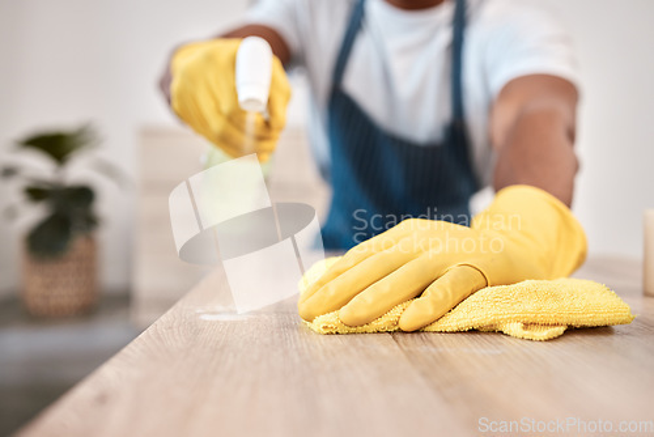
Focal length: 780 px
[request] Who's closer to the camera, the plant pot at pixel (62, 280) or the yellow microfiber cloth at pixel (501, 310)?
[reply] It looks like the yellow microfiber cloth is nearer.
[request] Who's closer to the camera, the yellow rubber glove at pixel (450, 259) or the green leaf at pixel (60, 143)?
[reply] It looks like the yellow rubber glove is nearer.
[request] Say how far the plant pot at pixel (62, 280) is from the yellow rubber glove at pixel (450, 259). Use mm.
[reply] Around 2193 mm.
